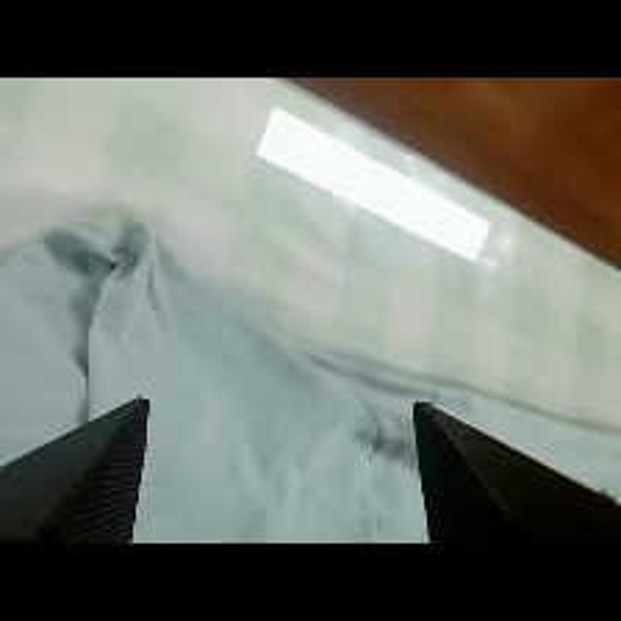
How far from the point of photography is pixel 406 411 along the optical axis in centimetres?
41.5

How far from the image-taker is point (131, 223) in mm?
332

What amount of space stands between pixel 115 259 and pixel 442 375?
22.7 cm

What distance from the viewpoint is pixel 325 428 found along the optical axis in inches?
15.01

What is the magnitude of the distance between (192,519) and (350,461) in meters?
0.10

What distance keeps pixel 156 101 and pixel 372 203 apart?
0.15 meters

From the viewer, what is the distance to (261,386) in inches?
14.24

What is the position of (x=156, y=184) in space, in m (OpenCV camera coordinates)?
(-0.068, -0.071, 0.344)

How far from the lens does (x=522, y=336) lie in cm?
48.7

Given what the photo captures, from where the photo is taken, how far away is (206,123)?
0.36 m

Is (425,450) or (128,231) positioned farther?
(128,231)

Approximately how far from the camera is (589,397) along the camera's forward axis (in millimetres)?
522

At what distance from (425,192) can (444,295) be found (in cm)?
7.1

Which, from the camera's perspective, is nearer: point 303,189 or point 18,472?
point 18,472

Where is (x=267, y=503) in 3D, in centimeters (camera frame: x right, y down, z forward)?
(-1.2, 9.7, 35.5)

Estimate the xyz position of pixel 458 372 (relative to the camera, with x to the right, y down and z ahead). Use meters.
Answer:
(0.113, 0.035, 0.447)

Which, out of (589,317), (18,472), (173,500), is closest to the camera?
(18,472)

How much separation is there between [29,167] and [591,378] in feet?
1.44

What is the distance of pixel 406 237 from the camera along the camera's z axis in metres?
0.44

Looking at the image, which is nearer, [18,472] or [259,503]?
[18,472]

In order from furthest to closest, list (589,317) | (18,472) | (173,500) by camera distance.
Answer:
(589,317) → (173,500) → (18,472)

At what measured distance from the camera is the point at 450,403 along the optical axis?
17.25 inches

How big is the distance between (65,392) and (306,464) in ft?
0.45
